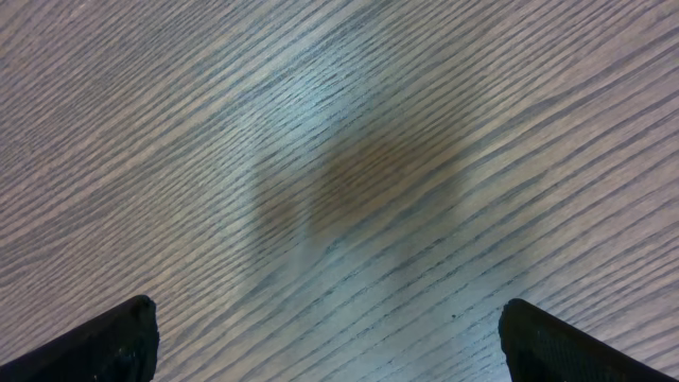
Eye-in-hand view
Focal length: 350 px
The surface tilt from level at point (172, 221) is 0 deg.
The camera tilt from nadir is 10 deg.
